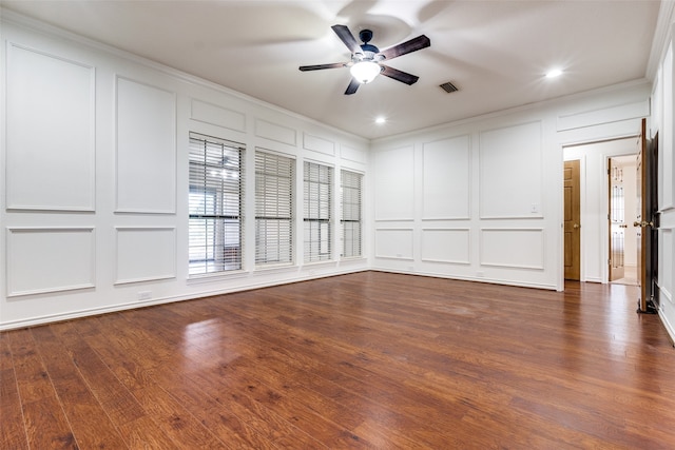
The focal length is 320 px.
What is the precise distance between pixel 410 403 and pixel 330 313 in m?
1.82

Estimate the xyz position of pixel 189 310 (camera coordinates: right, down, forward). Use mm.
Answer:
(-1648, 950, 3543)

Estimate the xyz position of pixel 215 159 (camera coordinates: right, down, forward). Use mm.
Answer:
(-1683, -903, 4402)

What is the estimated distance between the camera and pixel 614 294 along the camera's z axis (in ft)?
14.3

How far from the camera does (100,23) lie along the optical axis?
3.02 meters

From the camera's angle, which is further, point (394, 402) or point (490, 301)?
point (490, 301)

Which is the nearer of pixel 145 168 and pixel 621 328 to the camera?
pixel 621 328

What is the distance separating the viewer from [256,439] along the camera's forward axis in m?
1.36

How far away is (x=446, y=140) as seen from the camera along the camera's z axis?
232 inches

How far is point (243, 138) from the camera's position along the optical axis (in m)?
4.64

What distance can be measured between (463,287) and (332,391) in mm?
3752

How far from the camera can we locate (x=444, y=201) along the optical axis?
19.4ft

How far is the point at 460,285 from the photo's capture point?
515 centimetres

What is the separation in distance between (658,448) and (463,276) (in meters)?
4.39

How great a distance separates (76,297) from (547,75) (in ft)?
19.4

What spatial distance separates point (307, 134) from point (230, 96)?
4.96 feet

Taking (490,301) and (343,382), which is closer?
(343,382)

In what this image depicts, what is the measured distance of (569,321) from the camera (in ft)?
10.1

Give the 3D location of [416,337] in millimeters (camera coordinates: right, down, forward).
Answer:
(649, 932, 2633)

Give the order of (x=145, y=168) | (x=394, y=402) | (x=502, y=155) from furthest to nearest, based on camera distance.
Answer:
(x=502, y=155) > (x=145, y=168) > (x=394, y=402)

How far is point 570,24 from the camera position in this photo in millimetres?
2990

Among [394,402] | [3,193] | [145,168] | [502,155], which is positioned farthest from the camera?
[502,155]

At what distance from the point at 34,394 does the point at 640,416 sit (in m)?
3.11
